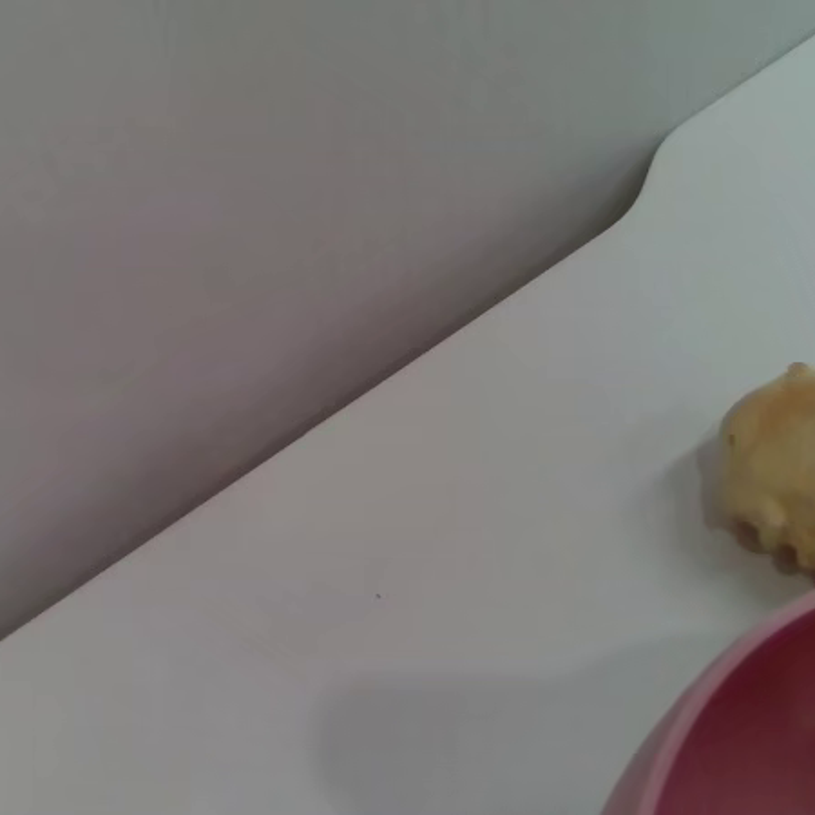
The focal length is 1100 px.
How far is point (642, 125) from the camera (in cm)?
47.8
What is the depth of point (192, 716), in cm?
37.1
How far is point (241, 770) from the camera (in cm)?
35.5
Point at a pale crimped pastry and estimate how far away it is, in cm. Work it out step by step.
Position in the image: (803, 439)
Opposite edges: (803, 364), (803, 567)
Size in pixels = 567 − 364 = 203 px
True size ≈ 6.5 cm
Distance = focal length × true size / size in pixels = 1100 × 6.5 / 203 = 35.2 cm
